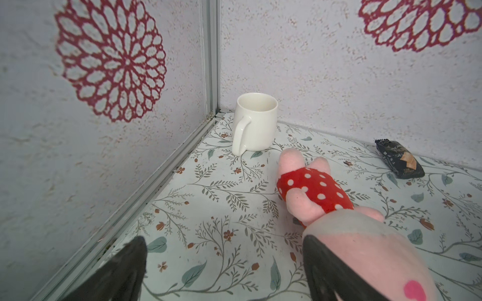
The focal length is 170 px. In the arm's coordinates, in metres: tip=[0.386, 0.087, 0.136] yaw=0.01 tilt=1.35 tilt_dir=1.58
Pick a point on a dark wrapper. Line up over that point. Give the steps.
Dark wrapper: pixel (399, 159)
Going straight down, the gripper lands: below the image
Gap right in the image ≈ 0.307 m
Gap up in the image ≈ 0.182 m
Image right, in the arm's axes = (cos(yaw), sin(yaw)) = (cos(0.01), sin(0.01)) = (1.000, 0.010)
Image up, in the arm's axes = (-sin(yaw), cos(yaw)) = (-0.010, 1.000)
Move = gap right × image right + gap up × image up = 0.307 × (1.000, 0.010) + 0.182 × (-0.010, 1.000) = (0.305, 0.185) m
New position = tip + move = (0.386, 0.087) + (0.305, 0.185) = (0.691, 0.272) m
Distance to move = √(0.305² + 0.185²) = 0.357 m
Lined up before the move (within 0.02 m)? 0.357 ≥ 0.02, so no
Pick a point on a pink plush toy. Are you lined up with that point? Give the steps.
Pink plush toy: pixel (312, 193)
Going straight down, the gripper lands: below the image
Gap right in the image ≈ 0.100 m
Gap up in the image ≈ 0.083 m
Image right, in the arm's axes = (cos(yaw), sin(yaw)) = (cos(0.01), sin(0.01)) = (1.000, 0.010)
Image up, in the arm's axes = (-sin(yaw), cos(yaw)) = (-0.010, 1.000)
Move = gap right × image right + gap up × image up = 0.100 × (1.000, 0.010) + 0.083 × (-0.010, 1.000) = (0.099, 0.084) m
New position = tip + move = (0.386, 0.087) + (0.099, 0.084) = (0.485, 0.171) m
Distance to move = √(0.099² + 0.084²) = 0.130 m
Lined up (within 0.02 m)? 0.130 ≥ 0.02, so no
